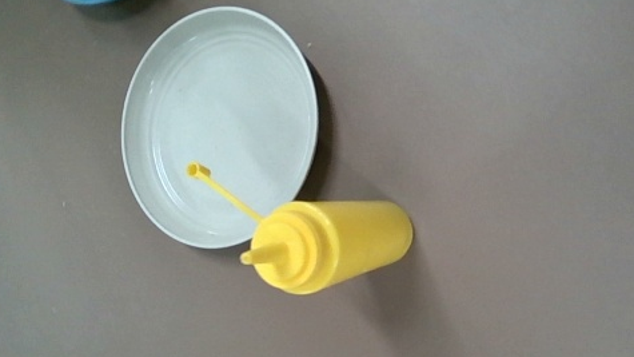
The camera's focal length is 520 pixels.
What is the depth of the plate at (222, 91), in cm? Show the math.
Actual size ≈ 19.5 cm
Edge pixels: (219, 7), (219, 246)
Size in pixels = 246 - 7 = 239 px
Distance from the camera = focal length × actual size / size in pixels = 520 × 19.5 / 239 = 42.4 cm
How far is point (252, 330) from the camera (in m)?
0.433
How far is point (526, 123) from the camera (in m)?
0.349
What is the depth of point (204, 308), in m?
0.453
